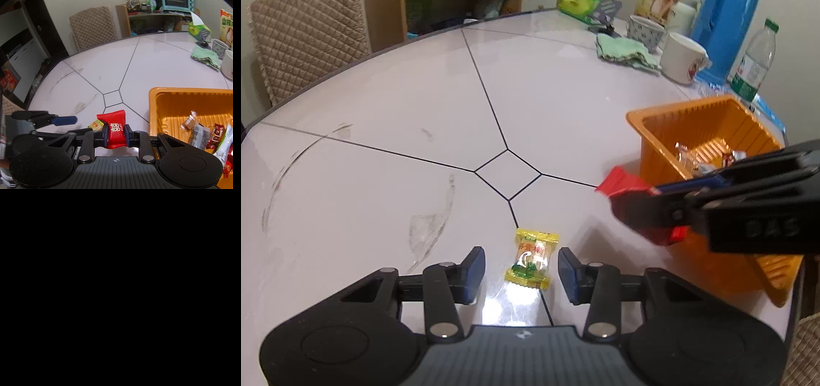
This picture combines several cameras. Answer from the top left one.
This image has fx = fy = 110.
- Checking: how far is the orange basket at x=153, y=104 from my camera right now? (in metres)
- Approx. 0.172m.
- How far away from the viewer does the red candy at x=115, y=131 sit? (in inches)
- Approx. 5.2in.
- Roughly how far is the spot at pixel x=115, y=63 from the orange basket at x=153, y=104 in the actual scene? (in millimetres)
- Approx. 262mm.
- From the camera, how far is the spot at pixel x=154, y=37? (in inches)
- Approx. 18.4in.
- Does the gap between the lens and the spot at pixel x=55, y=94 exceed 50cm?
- No.
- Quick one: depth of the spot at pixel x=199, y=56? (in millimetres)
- Approx. 296mm.
